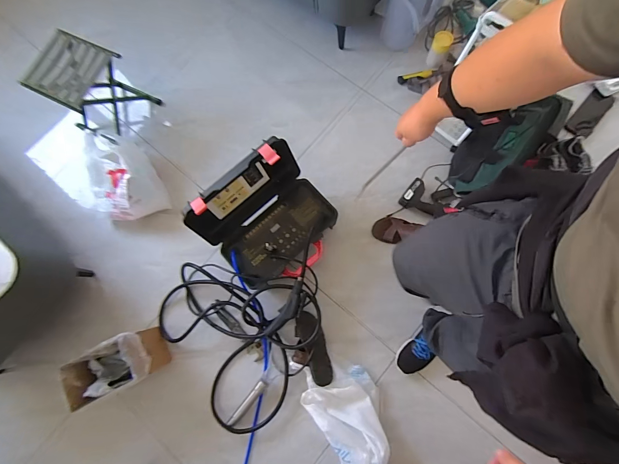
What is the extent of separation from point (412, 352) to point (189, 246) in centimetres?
96.3

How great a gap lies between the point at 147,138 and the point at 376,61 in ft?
3.535

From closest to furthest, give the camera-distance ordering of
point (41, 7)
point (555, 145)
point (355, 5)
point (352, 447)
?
point (352, 447) < point (555, 145) < point (355, 5) < point (41, 7)

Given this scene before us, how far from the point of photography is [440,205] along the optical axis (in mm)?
1248

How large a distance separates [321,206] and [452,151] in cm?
59.0

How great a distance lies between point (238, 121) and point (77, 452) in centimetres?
144.6

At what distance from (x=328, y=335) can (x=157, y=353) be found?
621 mm

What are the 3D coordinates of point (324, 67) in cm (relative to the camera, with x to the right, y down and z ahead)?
(6.7, -74.6, 146.7)

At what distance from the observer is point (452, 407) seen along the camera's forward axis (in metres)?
1.148

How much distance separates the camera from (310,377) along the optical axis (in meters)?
1.138

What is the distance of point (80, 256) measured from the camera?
1.272 m

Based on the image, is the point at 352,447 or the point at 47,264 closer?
the point at 352,447

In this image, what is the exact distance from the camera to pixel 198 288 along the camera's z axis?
1.253m

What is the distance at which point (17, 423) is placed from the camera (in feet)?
4.103

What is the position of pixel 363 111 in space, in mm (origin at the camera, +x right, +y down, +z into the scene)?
(236, -527, 1418)

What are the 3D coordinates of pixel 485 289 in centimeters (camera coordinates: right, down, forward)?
(28.5, 9.3, 52.3)

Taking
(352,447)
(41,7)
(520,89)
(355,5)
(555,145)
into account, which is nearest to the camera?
(520,89)

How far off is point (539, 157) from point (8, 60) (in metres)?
2.414

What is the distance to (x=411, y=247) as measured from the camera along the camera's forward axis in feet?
2.391

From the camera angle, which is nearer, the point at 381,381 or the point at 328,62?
the point at 381,381

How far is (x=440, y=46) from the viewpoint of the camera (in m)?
1.302

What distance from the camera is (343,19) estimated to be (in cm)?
143.2
